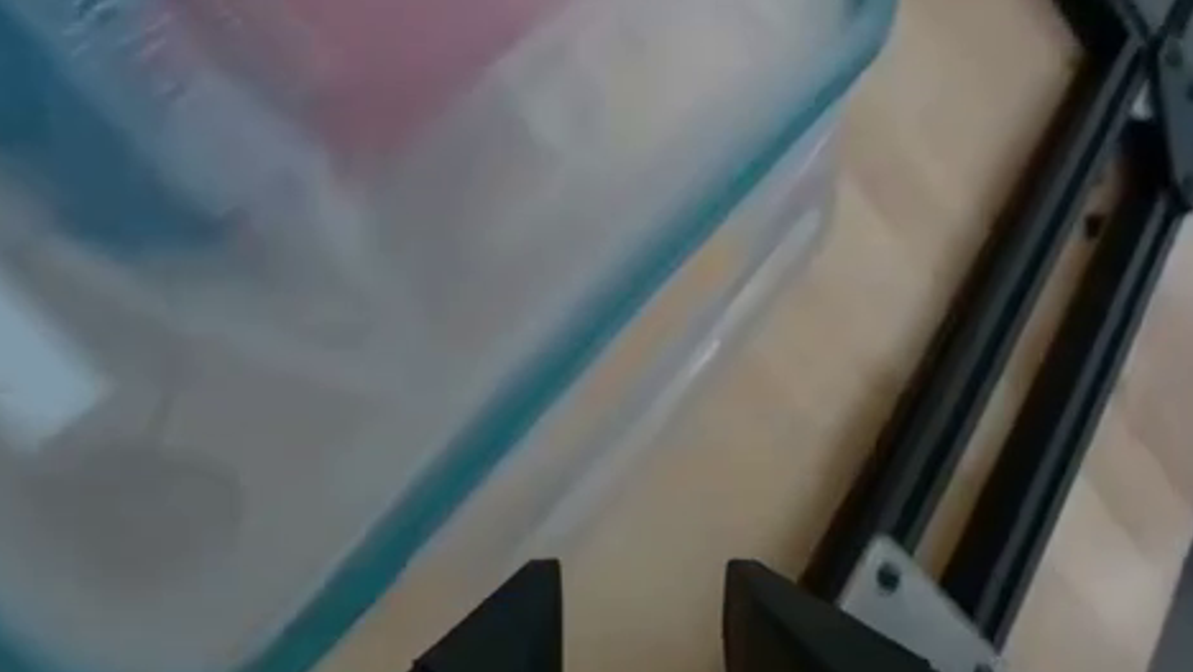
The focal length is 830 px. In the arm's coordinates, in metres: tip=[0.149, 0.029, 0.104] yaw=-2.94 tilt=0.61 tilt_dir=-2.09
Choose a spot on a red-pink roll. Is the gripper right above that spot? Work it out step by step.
Red-pink roll: at (392, 37)
Spot straight below the gripper: (437, 556)
Gap right in the image ≈ -0.013 m
Gap up in the image ≈ 0.135 m
Image right, in the arm's axes = (cos(yaw), sin(yaw)) = (cos(-2.94), sin(-2.94)) = (-0.980, -0.200)
Image up, in the arm's axes = (-sin(yaw), cos(yaw)) = (0.200, -0.980)
Move = gap right * image right + gap up * image up = -0.013 * (-0.980, -0.200) + 0.135 * (0.200, -0.980) = (0.040, -0.130) m
Goal = tip + move = (0.149, 0.029) + (0.040, -0.130) = (0.189, -0.101) m
Length of the move = sqrt(0.040^2 + (-0.130)^2) = 0.136 m
Lined up (within 0.02 m)? 0.136 >= 0.02, so no
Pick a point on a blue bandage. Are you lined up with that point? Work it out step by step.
Blue bandage: at (62, 113)
Spot straight below the gripper: (437, 556)
Gap right in the image ≈ -0.086 m
Gap up in the image ≈ 0.099 m
Image right, in the arm's axes = (cos(yaw), sin(yaw)) = (cos(-2.94), sin(-2.94)) = (-0.980, -0.200)
Image up, in the arm's axes = (-sin(yaw), cos(yaw)) = (0.200, -0.980)
Move = gap right * image right + gap up * image up = -0.086 * (-0.980, -0.200) + 0.099 * (0.200, -0.980) = (0.104, -0.080) m
Goal = tip + move = (0.149, 0.029) + (0.104, -0.080) = (0.253, -0.051) m
Length of the move = sqrt(0.104^2 + (-0.080)^2) = 0.131 m
Lined up (within 0.02 m)? 0.131 >= 0.02, so no
